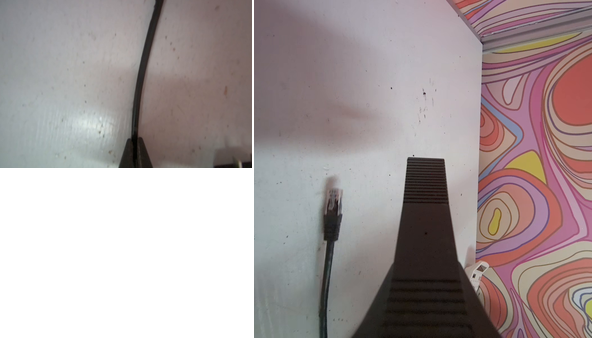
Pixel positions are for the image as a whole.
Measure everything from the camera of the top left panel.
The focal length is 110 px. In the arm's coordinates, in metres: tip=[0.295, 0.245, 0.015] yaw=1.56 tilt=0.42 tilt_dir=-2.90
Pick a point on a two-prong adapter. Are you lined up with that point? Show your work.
Two-prong adapter: pixel (245, 166)
Spot straight below the gripper: (132, 141)
Offset right in the image: about 0.093 m
Offset up in the image: about -0.013 m
Image right, in the arm's axes = (cos(yaw), sin(yaw)) = (cos(1.56), sin(1.56)) = (0.011, 1.000)
Image up, in the arm's axes = (-sin(yaw), cos(yaw)) = (-1.000, 0.011)
Move = offset right * image right + offset up * image up = 0.093 * (0.011, 1.000) + (-0.013) * (-1.000, 0.011) = (0.014, 0.093) m
Target = tip + move = (0.295, 0.245) + (0.014, 0.093) = (0.309, 0.338) m
Length of the move = sqrt(0.014^2 + 0.093^2) = 0.094 m
Lined up (within 0.02 m)? 0.094 >= 0.02, so no
